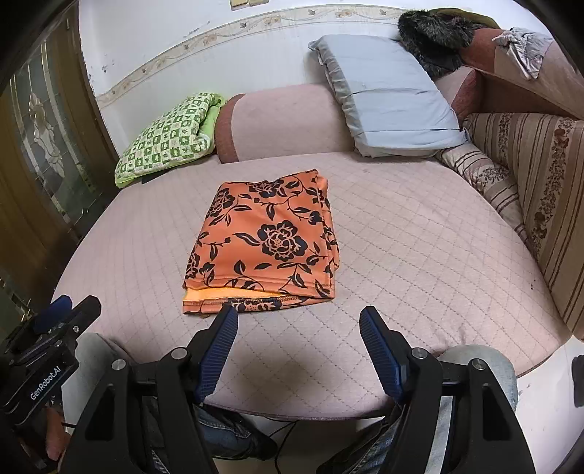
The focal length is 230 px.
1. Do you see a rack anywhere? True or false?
False
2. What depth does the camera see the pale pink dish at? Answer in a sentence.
No pale pink dish in view, so I can't say.
3. Give the pixel coordinates of the folded orange garment.
(263, 240)
